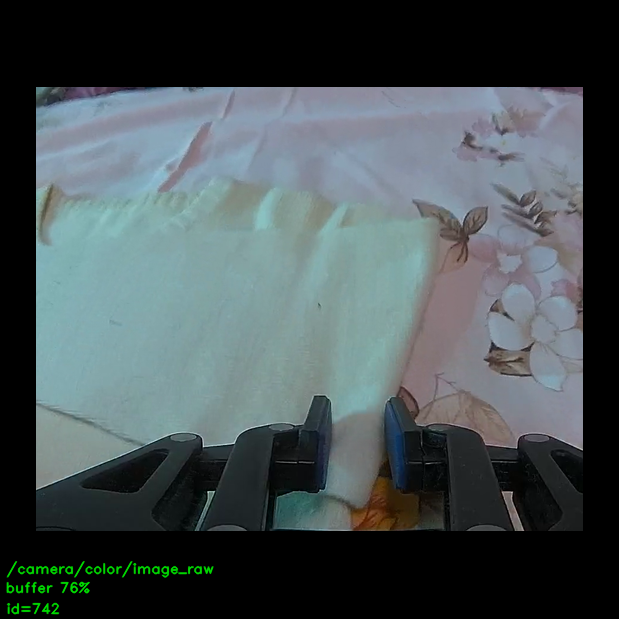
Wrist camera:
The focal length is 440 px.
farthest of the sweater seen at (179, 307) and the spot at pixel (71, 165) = spot at pixel (71, 165)
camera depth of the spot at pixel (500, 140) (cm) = 32.1
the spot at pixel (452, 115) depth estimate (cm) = 34.7
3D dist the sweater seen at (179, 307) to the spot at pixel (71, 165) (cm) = 22.7
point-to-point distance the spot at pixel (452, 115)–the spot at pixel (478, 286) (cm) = 20.4
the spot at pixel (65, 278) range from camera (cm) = 24.0
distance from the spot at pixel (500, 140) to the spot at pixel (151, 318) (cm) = 29.6
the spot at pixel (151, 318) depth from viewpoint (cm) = 21.2
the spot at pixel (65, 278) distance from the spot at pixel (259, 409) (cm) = 15.4
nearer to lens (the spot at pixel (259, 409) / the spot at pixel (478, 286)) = spot at pixel (259, 409)
